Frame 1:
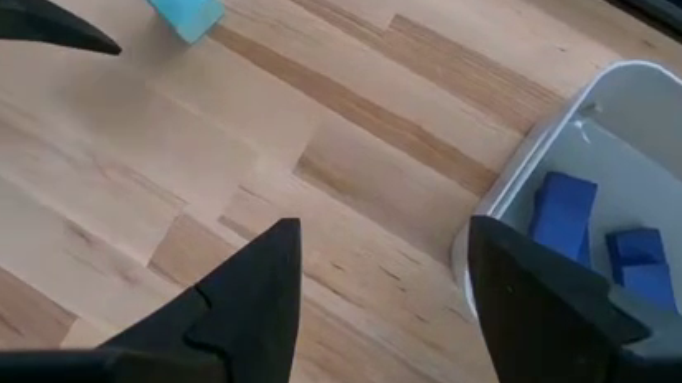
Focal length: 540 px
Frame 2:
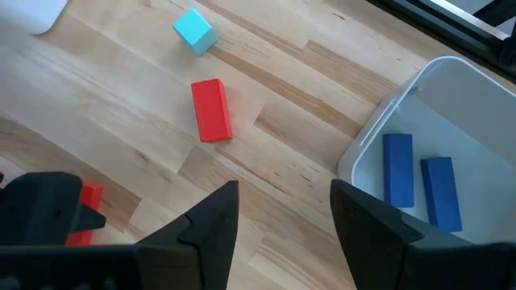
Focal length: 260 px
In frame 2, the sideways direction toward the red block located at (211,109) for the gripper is left.
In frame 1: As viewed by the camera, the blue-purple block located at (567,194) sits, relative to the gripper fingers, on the right.
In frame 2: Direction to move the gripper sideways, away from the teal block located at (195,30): right.
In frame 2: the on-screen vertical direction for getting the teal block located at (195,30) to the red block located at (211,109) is down
